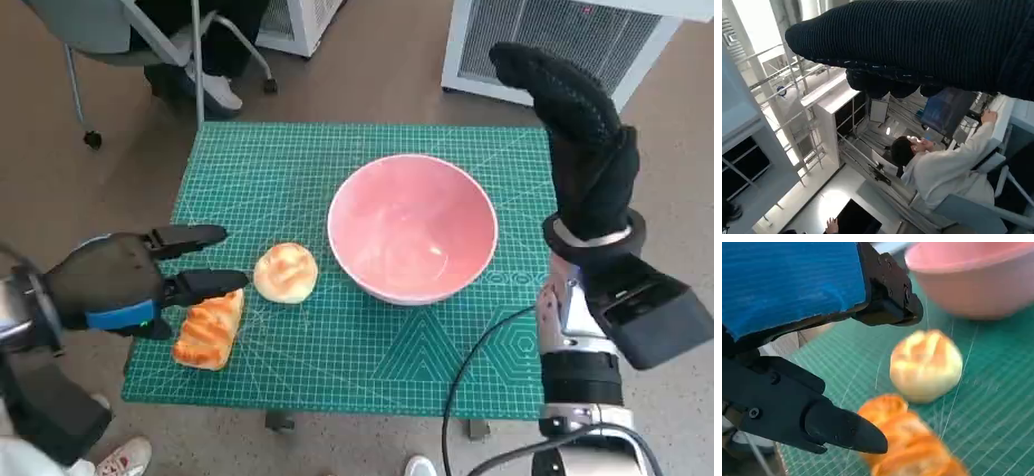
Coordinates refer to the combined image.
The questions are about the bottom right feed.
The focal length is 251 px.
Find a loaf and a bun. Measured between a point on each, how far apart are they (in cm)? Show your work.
Loaf: pixel (914, 471), depth ≈ 16.5 cm
Bun: pixel (926, 365), depth ≈ 24.6 cm
Offset in the image plane ≈ 7.8 cm
Depth offset = 24.6 − 16.5 = 8.1 cm
Distance = √(offset in the image plane² + depth offset²) = √(7.8² + 8.1²) = 11.2 cm
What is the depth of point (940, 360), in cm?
24.4
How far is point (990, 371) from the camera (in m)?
0.259
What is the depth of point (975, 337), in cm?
30.7
